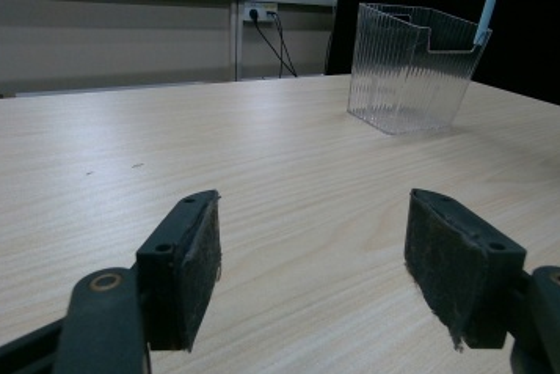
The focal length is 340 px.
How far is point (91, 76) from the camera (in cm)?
132.7
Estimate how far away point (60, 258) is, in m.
0.17
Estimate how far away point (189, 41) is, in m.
1.46
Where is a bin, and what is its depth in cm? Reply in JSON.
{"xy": [413, 66], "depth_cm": 31.5}
